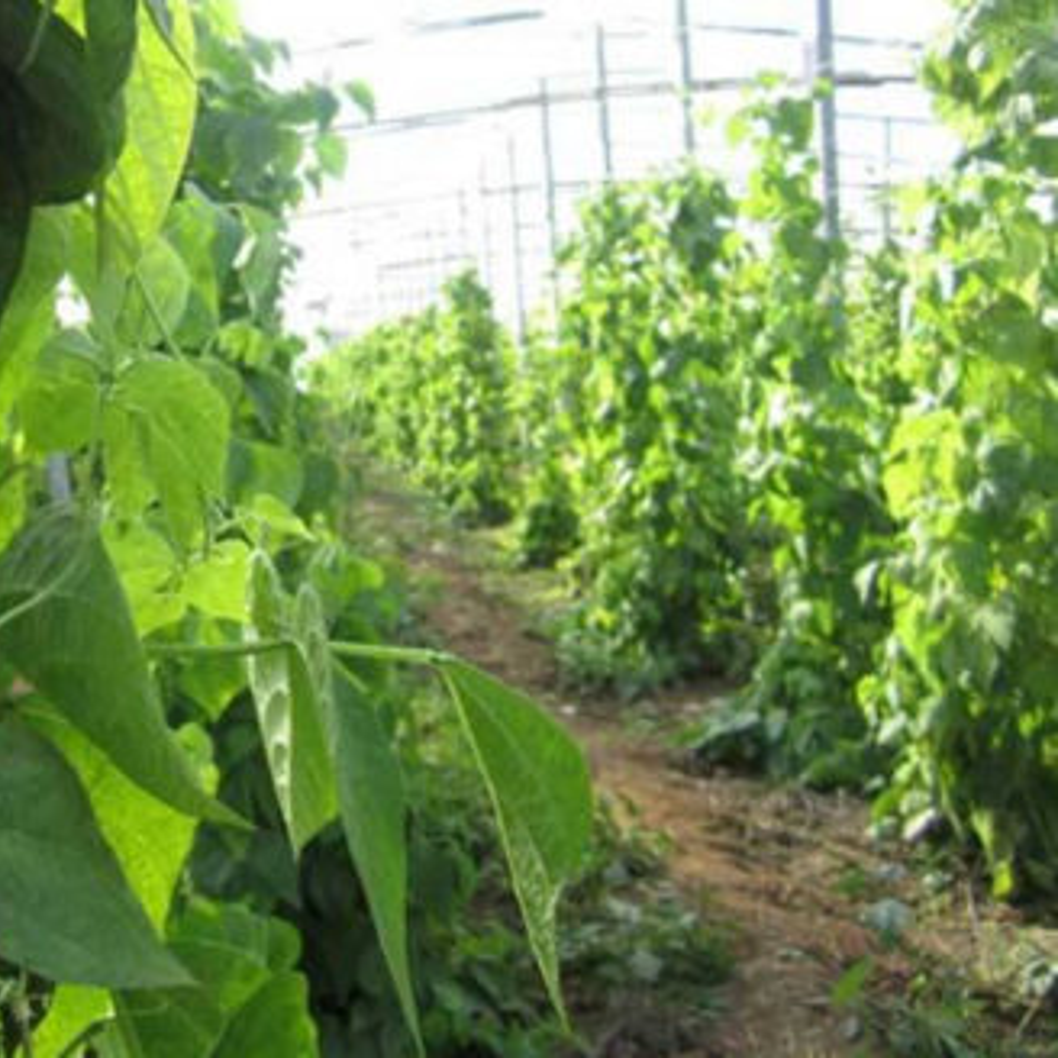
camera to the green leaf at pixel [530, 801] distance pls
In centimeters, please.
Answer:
around 68.1 cm
